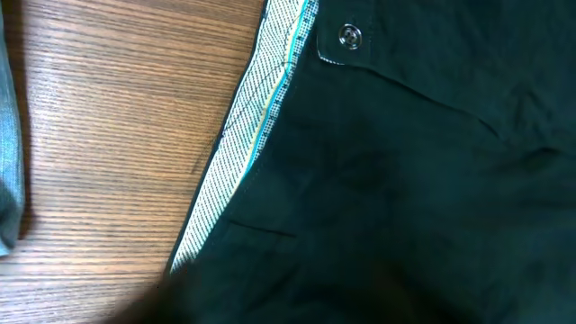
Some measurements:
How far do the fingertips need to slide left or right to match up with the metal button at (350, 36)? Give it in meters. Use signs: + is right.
+0.037
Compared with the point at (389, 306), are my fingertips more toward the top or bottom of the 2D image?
top
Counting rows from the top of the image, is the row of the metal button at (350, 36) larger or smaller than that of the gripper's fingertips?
smaller
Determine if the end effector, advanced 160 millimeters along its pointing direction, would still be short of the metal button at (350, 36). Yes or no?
no
